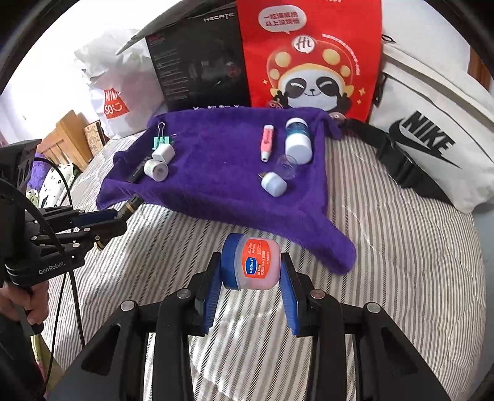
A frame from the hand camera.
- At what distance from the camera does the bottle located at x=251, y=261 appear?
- 10.5 cm.
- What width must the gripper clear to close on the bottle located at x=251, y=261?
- 3.5 cm.
